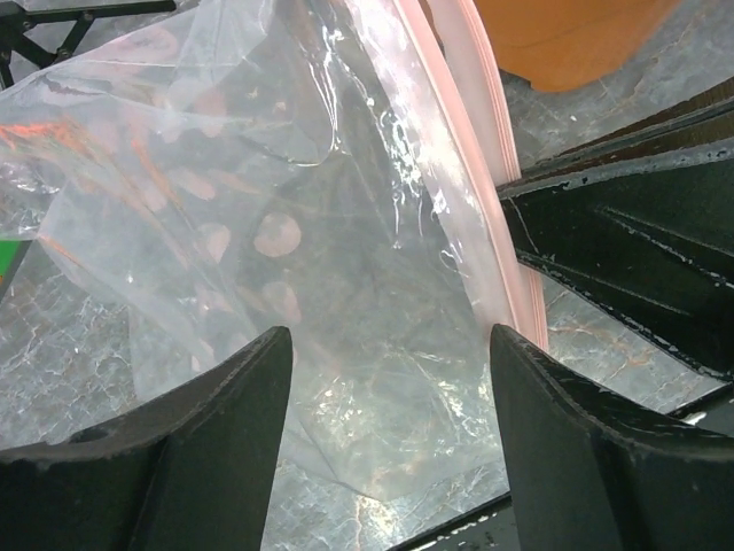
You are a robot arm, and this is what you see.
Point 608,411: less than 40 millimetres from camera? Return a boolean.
False
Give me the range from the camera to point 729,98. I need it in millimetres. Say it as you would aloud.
One hundred six millimetres
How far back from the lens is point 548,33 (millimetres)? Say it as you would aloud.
Two hundred seventy-five millimetres
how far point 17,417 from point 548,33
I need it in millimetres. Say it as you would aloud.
Four hundred fifty-eight millimetres
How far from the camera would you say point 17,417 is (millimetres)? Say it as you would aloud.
Three hundred ninety millimetres
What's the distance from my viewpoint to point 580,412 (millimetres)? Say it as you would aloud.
Eighty-two millimetres
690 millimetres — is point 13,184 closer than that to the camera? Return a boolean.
True
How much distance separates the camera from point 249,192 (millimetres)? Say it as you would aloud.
Three hundred fifty-seven millimetres
